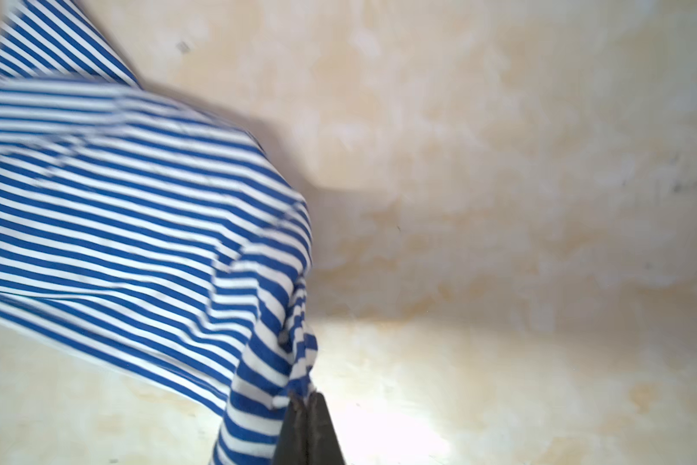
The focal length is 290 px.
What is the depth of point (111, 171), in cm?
21.2
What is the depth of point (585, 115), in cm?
16.2
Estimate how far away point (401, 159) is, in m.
0.18
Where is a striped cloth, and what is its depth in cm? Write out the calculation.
Location: (104, 218)
Edge pixels: (70, 348), (228, 124)
Span in pixels = sqrt((228 - 70)^2 + (348 - 124)^2) = 274 px
Actual span ≈ 19.6 cm
Depth = focal length * actual span / span in pixels = 290 * 19.6 / 274 = 20.7 cm
